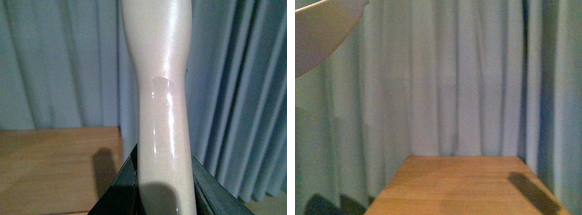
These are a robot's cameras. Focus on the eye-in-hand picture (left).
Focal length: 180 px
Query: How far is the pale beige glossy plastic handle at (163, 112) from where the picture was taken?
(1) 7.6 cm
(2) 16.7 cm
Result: (1)
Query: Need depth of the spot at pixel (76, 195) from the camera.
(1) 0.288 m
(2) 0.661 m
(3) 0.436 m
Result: (3)
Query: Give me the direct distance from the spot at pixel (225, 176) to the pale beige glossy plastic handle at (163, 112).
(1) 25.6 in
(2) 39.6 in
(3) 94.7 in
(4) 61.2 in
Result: (2)
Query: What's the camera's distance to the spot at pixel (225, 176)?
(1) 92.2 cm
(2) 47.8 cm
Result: (1)
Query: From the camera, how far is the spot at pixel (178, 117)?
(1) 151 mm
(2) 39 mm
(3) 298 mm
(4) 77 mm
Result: (4)
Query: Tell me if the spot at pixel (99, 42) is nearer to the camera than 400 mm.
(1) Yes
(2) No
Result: (2)
